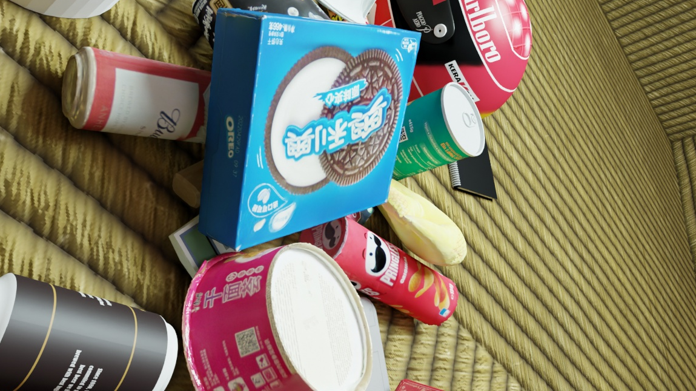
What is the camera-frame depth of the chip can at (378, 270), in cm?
67.4
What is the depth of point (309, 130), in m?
0.506
